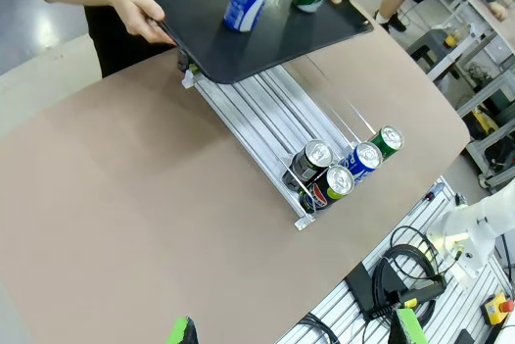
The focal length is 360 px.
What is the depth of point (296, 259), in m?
0.639
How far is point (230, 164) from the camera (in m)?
0.650
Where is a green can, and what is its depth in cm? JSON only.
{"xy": [390, 140], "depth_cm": 61.2}
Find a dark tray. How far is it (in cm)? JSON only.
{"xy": [287, 32], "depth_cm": 58.2}
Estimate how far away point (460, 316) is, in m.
0.916
